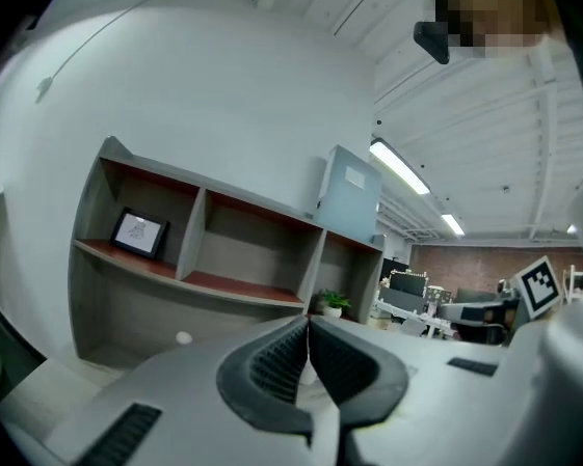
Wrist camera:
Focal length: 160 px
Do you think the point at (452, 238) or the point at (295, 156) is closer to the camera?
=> the point at (295, 156)
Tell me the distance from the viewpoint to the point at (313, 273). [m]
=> 0.405 m
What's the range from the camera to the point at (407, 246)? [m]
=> 4.250 m
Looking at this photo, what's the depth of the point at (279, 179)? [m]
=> 0.525 m
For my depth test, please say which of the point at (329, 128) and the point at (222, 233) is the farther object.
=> the point at (329, 128)
